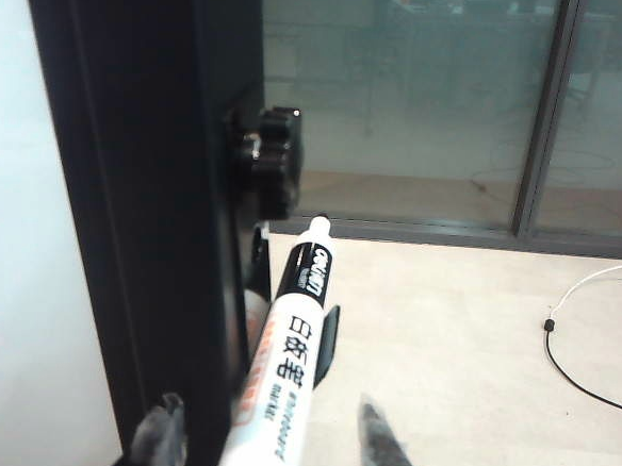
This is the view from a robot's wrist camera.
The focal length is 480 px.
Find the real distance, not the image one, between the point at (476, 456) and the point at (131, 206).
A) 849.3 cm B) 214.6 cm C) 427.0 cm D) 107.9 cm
D
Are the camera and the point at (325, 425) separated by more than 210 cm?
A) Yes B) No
B
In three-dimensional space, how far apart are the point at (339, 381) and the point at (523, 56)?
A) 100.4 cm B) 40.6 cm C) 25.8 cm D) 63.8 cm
A
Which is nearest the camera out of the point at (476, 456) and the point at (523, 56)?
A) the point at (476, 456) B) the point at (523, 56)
A
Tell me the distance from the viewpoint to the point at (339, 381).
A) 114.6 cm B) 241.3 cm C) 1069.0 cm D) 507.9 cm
A
